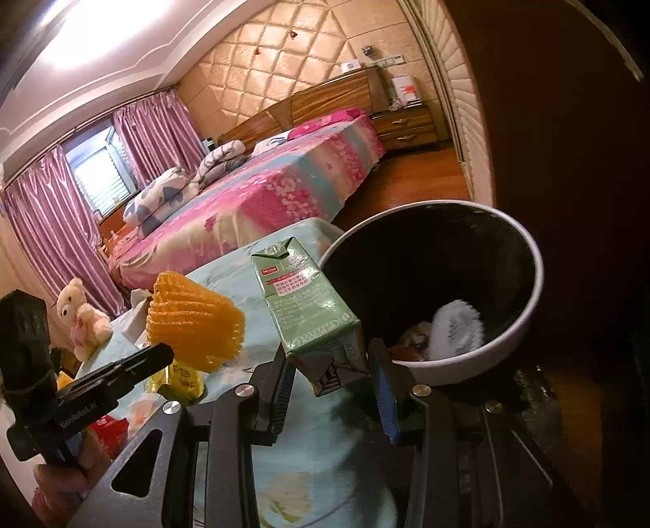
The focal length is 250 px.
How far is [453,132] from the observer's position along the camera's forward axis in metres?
1.421

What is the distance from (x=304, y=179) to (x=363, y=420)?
0.973 meters

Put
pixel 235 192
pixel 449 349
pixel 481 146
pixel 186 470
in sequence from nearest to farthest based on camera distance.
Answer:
pixel 186 470, pixel 449 349, pixel 481 146, pixel 235 192

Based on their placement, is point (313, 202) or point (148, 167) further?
point (148, 167)

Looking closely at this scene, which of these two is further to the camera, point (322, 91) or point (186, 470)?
point (322, 91)

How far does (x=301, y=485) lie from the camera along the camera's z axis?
0.117 m

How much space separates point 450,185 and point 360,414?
1.448m

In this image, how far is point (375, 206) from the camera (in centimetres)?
134.2

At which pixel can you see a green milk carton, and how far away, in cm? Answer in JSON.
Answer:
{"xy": [313, 317], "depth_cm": 9.7}

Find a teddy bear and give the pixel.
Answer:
(83, 317)

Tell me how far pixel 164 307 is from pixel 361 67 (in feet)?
7.940

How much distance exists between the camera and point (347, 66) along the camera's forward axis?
5.468 feet

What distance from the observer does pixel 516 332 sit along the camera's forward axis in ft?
0.356

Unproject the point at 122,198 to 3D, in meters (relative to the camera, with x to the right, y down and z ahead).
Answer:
(-2.472, -0.956, 2.084)

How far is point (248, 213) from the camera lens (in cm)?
72.8

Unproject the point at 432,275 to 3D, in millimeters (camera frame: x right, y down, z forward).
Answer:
(109, -4, 255)

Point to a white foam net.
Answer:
(456, 329)

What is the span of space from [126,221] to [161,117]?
193.9cm

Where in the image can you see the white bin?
(528,300)

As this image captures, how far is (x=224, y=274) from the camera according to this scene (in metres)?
0.377

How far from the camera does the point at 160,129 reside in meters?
2.171
